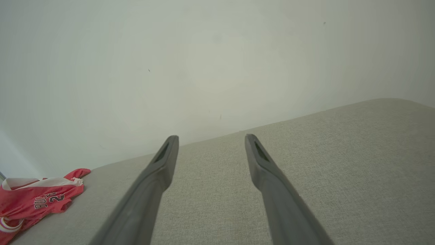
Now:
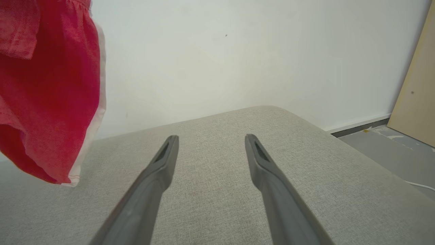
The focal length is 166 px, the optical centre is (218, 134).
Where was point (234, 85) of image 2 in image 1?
[334, 78]
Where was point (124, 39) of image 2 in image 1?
[221, 49]
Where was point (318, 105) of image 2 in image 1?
out of view
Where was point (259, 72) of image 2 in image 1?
[367, 58]
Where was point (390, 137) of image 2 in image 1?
out of view
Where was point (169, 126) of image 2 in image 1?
[269, 128]
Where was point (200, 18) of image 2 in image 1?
[295, 11]
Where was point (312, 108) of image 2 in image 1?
out of view
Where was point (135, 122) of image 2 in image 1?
[228, 124]
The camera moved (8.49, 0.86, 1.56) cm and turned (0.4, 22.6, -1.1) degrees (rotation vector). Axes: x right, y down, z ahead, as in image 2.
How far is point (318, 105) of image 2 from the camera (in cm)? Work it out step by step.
Match in image 1: out of view, so can't triangulate
Depth ≈ 72.7 cm
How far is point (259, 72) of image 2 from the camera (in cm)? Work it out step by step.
Match in image 1: (367, 58)
Lens distortion: too large to triangulate
Depth ≈ 60.9 cm
